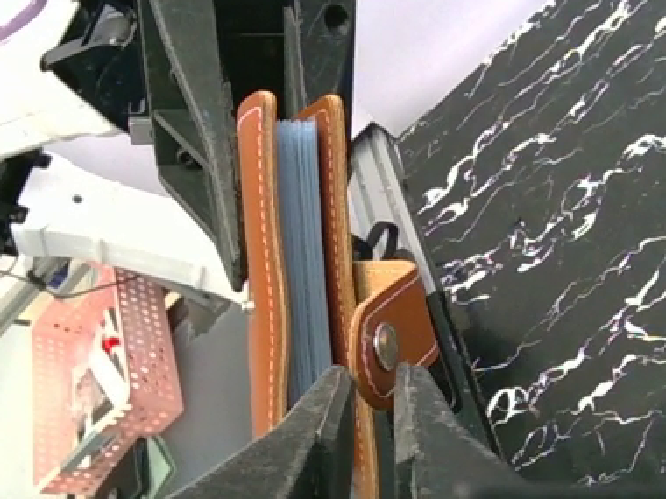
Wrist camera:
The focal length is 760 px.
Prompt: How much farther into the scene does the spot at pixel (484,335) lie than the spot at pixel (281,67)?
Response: 0.349 meters.

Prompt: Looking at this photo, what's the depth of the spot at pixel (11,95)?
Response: 0.427 meters.

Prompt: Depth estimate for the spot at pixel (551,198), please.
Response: 0.622 meters.

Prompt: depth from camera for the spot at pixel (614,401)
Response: 0.487 meters.

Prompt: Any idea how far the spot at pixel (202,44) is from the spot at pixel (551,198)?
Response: 0.448 meters.

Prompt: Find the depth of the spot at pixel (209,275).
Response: 0.579 meters.

